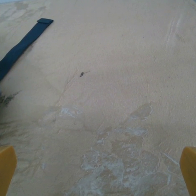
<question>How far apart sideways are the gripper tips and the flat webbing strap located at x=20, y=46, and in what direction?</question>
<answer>Just about 12.1cm left.</answer>
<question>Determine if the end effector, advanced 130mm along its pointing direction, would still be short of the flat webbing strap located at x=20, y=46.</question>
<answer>Yes</answer>
